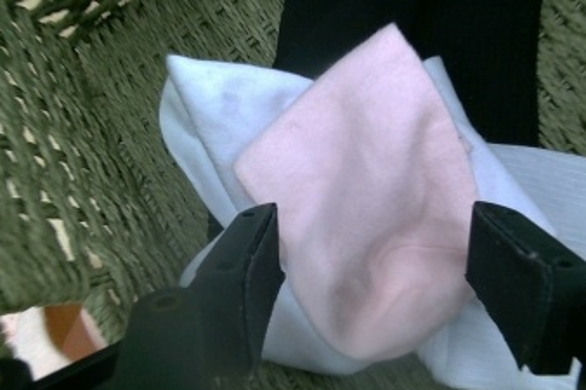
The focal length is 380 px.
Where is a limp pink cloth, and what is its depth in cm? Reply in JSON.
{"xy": [358, 160], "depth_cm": 13.0}
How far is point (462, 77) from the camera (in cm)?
17.2
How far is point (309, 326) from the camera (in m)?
0.16
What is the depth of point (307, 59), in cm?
17.8
